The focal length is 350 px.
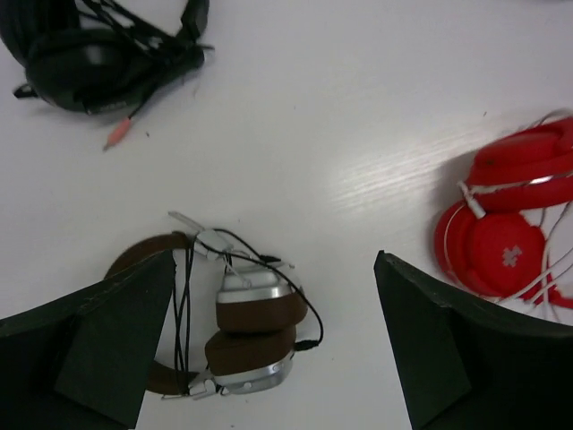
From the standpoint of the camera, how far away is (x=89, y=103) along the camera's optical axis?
295mm

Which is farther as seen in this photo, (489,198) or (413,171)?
(413,171)

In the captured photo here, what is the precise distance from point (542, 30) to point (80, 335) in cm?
41.4

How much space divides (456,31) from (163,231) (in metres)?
0.333

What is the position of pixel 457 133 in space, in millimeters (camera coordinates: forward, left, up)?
(322, -155, 76)

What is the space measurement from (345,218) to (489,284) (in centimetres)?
13.0

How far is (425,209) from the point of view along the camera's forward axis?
1.068 feet

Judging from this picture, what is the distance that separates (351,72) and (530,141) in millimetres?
160

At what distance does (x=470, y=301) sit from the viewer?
8.9 centimetres

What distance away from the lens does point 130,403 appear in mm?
108

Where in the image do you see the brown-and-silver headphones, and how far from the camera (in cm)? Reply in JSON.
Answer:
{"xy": [255, 331], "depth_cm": 26.7}

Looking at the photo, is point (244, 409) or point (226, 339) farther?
point (244, 409)

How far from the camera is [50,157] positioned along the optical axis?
343 millimetres

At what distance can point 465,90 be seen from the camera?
0.321 meters

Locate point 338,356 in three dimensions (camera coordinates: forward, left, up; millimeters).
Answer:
(332, -47, -134)

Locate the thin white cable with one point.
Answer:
(472, 201)

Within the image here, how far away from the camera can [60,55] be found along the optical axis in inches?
10.57

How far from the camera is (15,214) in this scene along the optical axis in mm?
346
